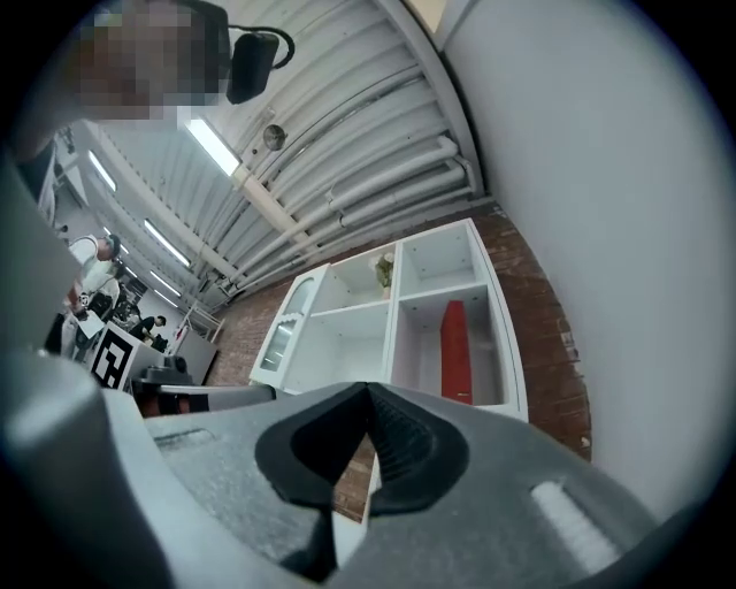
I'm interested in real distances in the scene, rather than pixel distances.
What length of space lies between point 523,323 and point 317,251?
1777 millimetres

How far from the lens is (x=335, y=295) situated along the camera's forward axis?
0.93 m

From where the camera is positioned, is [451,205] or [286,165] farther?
[286,165]

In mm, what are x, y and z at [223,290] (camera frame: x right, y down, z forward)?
(-2918, -24, 2891)

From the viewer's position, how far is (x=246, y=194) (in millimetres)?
1520

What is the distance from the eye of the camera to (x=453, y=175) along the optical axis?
0.96 m

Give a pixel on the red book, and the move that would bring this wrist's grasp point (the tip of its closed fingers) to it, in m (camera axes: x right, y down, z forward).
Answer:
[455,351], offset (0.201, 0.081, 0.248)

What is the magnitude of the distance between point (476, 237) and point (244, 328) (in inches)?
102.72

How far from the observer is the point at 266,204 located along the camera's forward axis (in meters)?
1.66

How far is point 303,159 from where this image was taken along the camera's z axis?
1402mm

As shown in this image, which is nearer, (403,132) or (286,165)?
(403,132)

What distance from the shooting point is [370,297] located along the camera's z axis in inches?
37.70

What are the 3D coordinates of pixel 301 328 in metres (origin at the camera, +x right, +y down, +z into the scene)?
(-0.285, 0.156, 0.700)

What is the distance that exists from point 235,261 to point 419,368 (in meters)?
3.68

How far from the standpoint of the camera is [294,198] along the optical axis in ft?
5.76

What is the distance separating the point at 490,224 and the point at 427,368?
1004 millimetres

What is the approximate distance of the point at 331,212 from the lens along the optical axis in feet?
4.52

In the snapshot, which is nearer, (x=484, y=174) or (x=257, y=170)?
(x=484, y=174)
